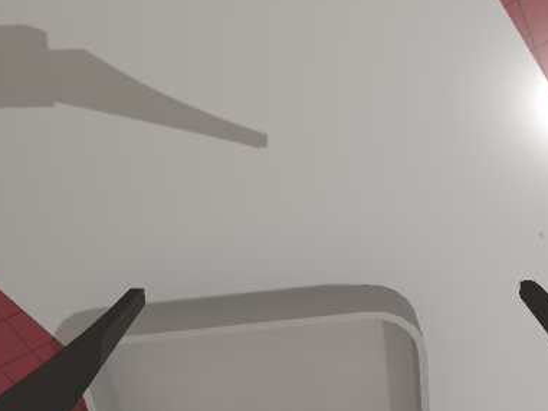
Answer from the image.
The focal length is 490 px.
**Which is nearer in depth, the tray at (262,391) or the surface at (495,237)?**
The nearer to the camera, of the tray at (262,391) and the surface at (495,237), is the surface at (495,237).

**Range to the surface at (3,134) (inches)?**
The camera sees the surface at (3,134) at a depth of 8.4 in.

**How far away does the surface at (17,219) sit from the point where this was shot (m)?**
Measured from the camera, the surface at (17,219) is 0.229 m away.

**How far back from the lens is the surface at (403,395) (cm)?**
From where the picture was taken, the surface at (403,395) is about 24.7 cm away.

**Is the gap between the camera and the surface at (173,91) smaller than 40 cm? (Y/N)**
Y

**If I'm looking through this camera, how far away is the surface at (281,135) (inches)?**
In camera coordinates, the surface at (281,135) has a depth of 8.0 in.

